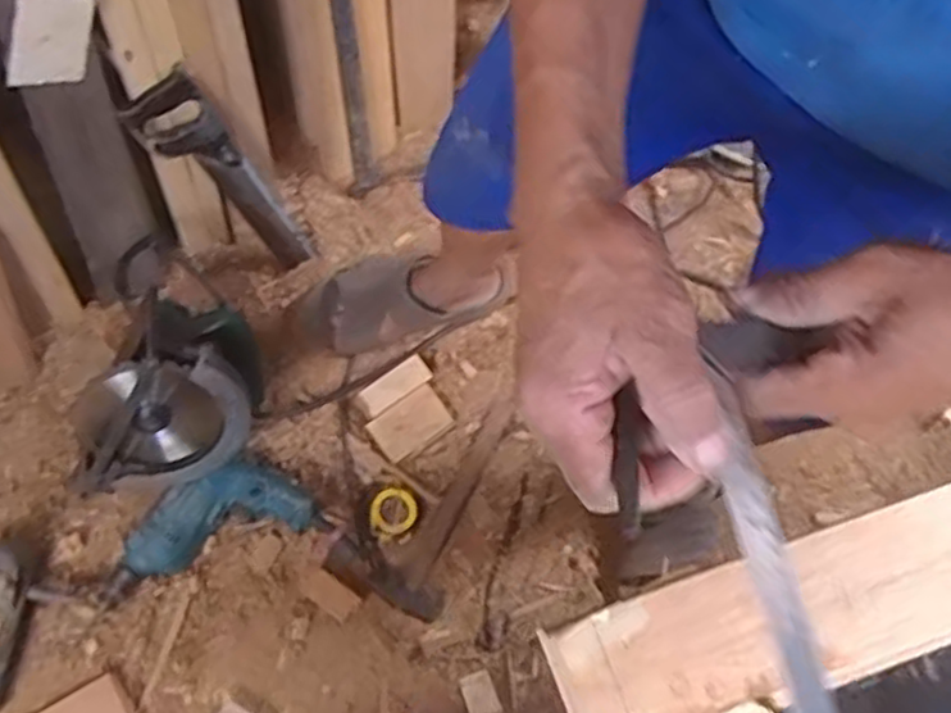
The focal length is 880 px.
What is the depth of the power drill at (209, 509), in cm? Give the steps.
Edges: (104, 591), (321, 513)
Actual size ~ 27.6 cm
Size in the image = sqrt((321 - 104)**2 + (591 - 513)**2) = 231 px
Distance = focal length * actual size / size in the image = 880 * 27.6 / 231 = 105.1 cm
